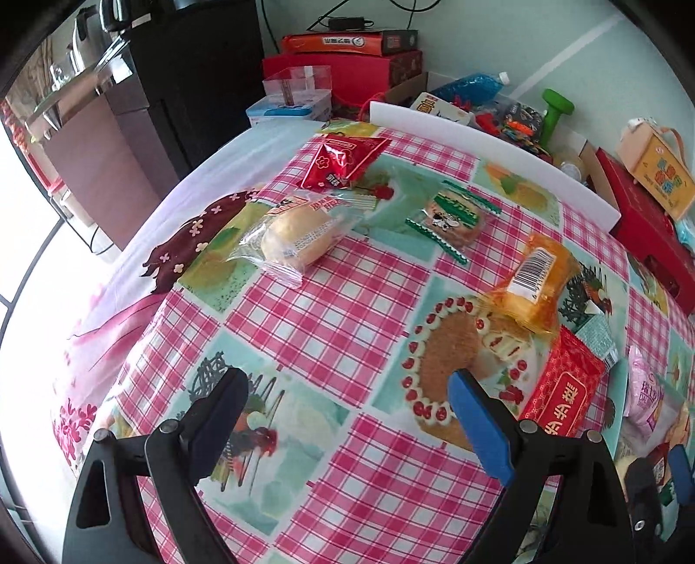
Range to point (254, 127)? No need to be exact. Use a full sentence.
From the lens, point (254, 127) is about 14 inches away.
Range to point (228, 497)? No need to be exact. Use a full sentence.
From the lens, point (228, 497) is about 5 inches away.
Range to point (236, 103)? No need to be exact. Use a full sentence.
From the lens, point (236, 103) is about 18 inches away.
